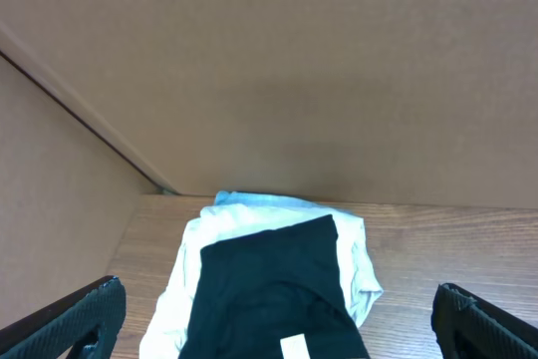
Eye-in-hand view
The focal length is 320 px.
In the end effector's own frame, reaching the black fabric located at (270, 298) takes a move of 12 mm to the left, 216 mm down and 206 mm forward.
